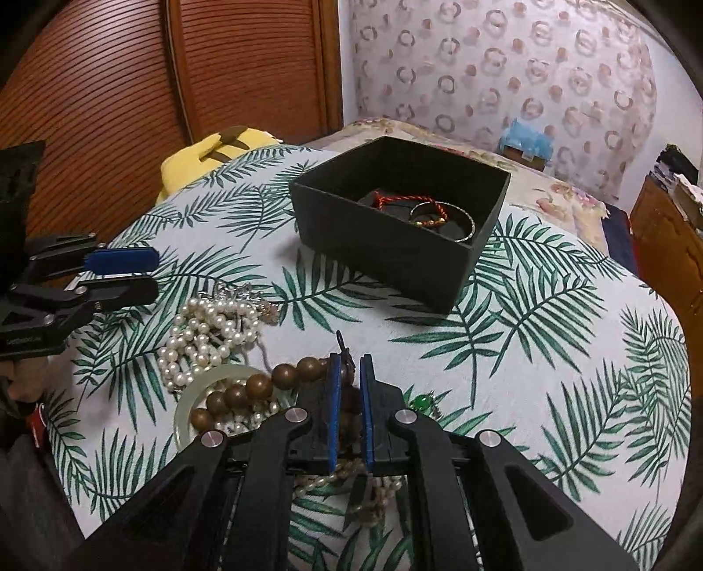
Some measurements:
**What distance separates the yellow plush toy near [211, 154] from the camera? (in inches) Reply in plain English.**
The range from the camera to the yellow plush toy near [211, 154] is 22.4 in.

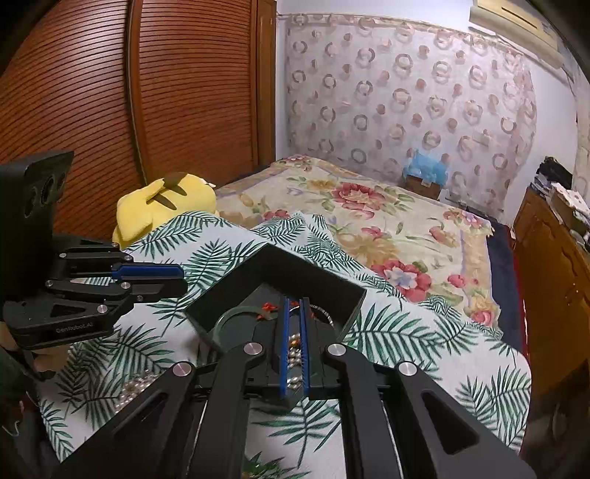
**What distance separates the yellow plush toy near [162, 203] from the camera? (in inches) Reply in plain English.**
The range from the camera to the yellow plush toy near [162, 203] is 24.5 in.

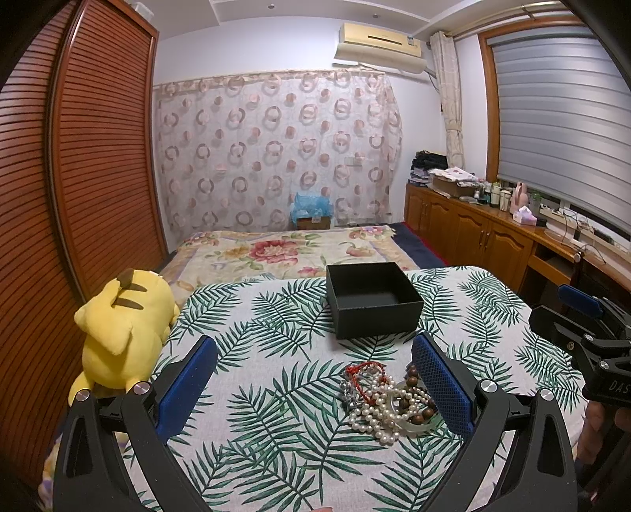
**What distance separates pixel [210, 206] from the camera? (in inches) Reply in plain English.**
The range from the camera to pixel [210, 206] is 80.4 in.

